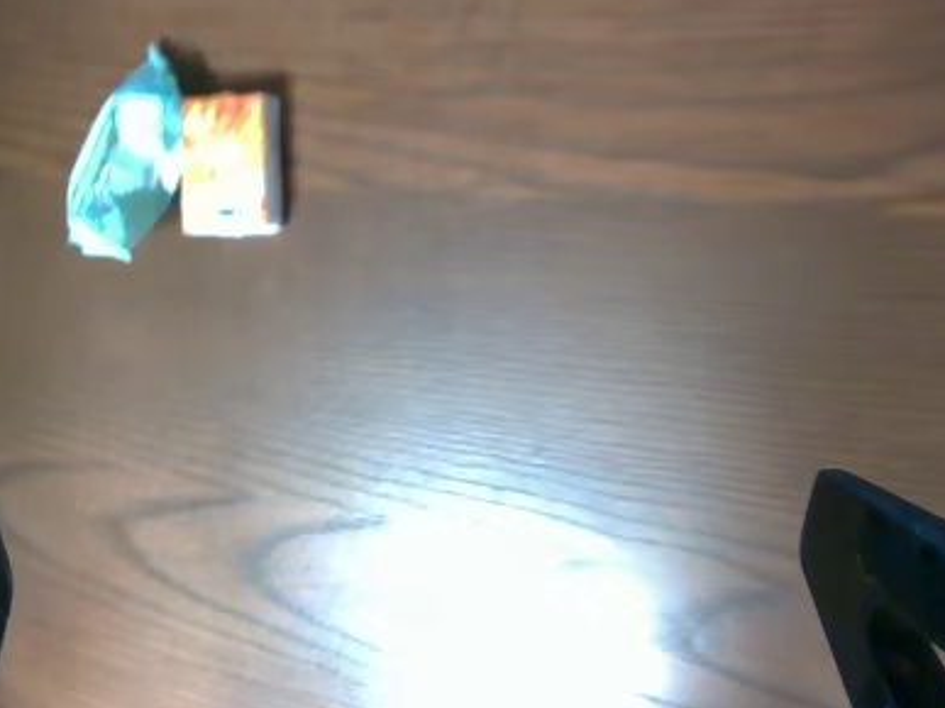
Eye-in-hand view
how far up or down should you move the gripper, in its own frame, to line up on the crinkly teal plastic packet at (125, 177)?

Down by 7 cm.

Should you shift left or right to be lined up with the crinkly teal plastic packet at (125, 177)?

left

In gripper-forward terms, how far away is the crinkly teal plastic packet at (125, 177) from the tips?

Approximately 35 cm.

